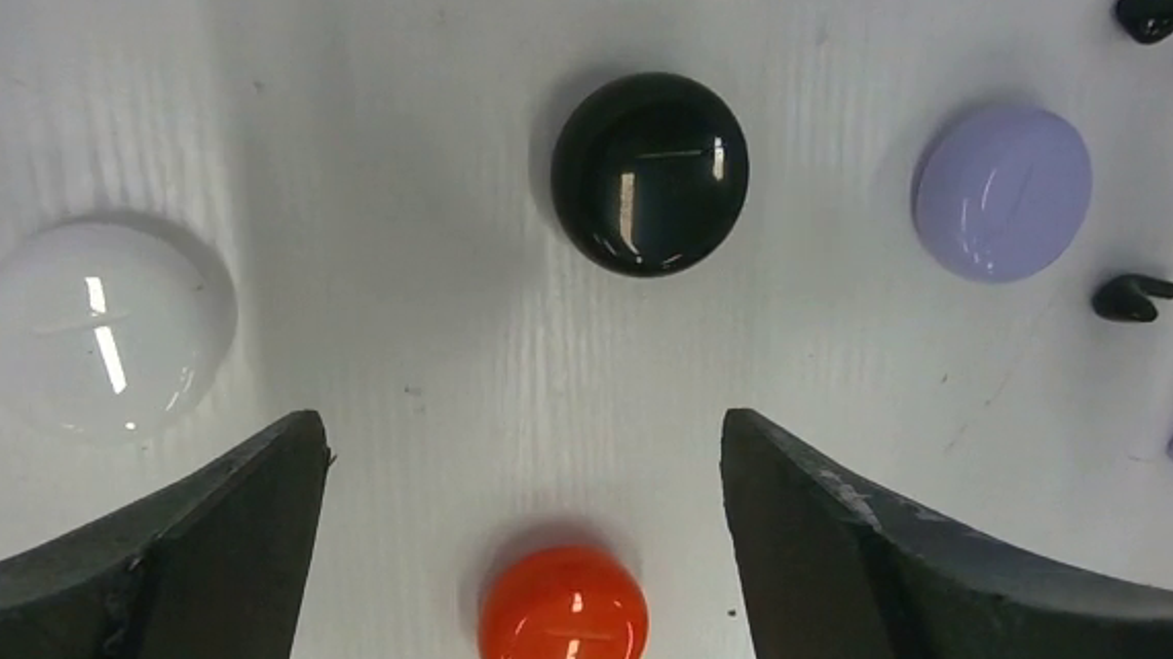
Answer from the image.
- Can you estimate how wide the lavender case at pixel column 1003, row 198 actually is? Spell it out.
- Five centimetres.
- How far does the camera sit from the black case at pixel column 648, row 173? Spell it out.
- Nineteen centimetres.
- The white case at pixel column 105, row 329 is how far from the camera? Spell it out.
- Seventeen centimetres.
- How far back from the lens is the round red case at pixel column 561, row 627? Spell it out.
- Twenty-two centimetres.
